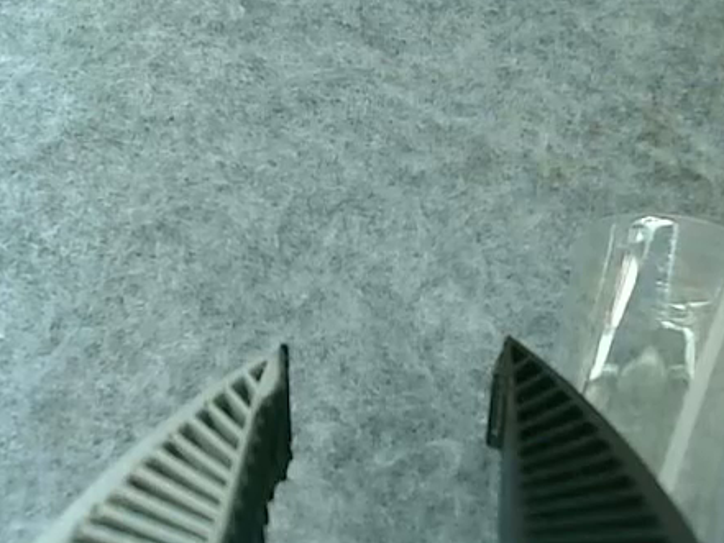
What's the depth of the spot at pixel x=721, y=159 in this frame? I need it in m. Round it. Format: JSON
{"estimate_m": 0.21}
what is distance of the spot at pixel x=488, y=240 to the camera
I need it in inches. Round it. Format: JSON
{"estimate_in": 8}
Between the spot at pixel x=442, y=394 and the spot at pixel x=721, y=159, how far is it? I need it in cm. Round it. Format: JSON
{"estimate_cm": 11}
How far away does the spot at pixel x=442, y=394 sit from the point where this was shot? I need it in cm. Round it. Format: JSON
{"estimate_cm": 19}
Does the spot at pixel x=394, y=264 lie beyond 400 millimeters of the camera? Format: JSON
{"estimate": false}
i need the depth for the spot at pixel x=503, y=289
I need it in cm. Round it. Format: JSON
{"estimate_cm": 20}
